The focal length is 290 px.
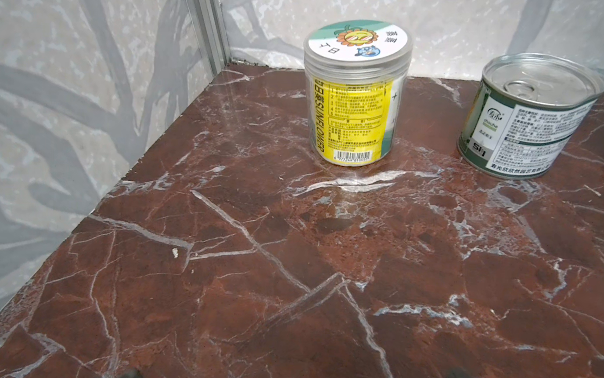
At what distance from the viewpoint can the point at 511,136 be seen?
0.229m

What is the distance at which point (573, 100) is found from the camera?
21.5 cm

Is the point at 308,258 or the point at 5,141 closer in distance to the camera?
the point at 308,258

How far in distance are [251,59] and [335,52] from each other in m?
0.276

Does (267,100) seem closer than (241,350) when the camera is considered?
No

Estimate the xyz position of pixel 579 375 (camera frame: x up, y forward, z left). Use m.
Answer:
(-0.091, 0.149, -0.143)

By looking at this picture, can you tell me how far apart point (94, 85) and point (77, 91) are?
2.0 cm

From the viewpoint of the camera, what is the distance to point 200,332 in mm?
175

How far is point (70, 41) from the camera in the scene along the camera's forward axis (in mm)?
273

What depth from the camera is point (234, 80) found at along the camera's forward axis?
1.314 ft

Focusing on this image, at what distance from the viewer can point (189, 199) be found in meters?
0.256

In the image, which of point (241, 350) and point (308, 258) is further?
point (308, 258)

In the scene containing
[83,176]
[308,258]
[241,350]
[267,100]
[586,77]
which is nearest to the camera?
[241,350]

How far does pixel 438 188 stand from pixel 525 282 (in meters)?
0.087

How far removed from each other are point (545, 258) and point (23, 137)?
40.4cm

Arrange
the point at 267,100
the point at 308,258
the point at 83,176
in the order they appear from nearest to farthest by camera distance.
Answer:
1. the point at 308,258
2. the point at 83,176
3. the point at 267,100

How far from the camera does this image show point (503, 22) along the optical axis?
1.172 feet

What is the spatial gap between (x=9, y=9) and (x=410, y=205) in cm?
33.9

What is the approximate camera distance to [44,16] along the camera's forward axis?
25.2cm

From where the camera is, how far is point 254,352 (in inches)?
6.50

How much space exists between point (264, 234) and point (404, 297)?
0.351 feet

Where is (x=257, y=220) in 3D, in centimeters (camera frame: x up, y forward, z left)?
(-2.5, 23.4, 3.6)

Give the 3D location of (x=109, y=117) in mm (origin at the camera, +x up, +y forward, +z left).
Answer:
(70, 315, 205)
